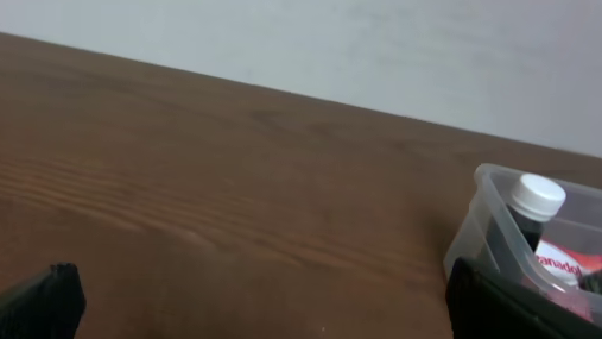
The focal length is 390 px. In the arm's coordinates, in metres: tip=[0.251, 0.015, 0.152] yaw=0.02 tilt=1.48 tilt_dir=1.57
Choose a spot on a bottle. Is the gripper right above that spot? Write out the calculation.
Bottle: at (536, 198)
Spot straight below the gripper: below the picture
Error right in the picture ≈ 0.207 m
Error up in the picture ≈ 0.140 m
Picture right, in the arm's axes = (cos(yaw), sin(yaw)) = (cos(0.02), sin(0.02)) = (1.000, 0.020)
Picture up, in the arm's axes = (-sin(yaw), cos(yaw)) = (-0.020, 1.000)
Move = error right × picture right + error up × picture up = 0.207 × (1.000, 0.020) + 0.140 × (-0.020, 1.000) = (0.204, 0.144) m
Target = tip + move = (0.251, 0.015) + (0.204, 0.144) = (0.455, 0.159) m
Distance to move = √(0.204² + 0.144²) = 0.250 m
Lined up (within 0.02 m)? 0.250 ≥ 0.02, so no
